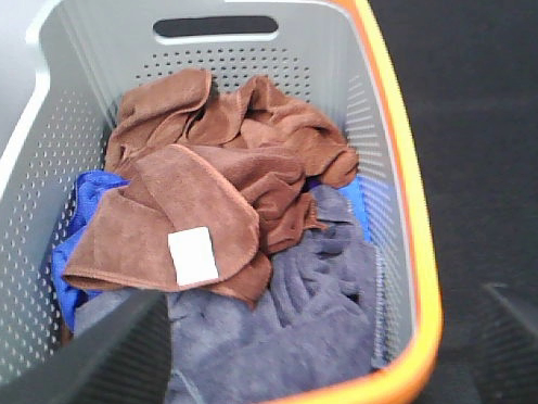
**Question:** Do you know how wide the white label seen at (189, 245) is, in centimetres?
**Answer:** 2.6 centimetres, roughly.

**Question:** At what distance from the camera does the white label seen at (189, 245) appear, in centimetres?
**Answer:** The camera is 35.8 centimetres from the white label seen at (189, 245).

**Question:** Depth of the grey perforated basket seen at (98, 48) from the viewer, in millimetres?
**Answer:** Around 491 millimetres.

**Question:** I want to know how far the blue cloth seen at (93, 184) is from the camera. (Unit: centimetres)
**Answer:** It's roughly 45.9 centimetres from the lens.

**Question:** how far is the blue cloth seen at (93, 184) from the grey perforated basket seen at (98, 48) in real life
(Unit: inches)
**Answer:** Straight line: 5.0 inches.

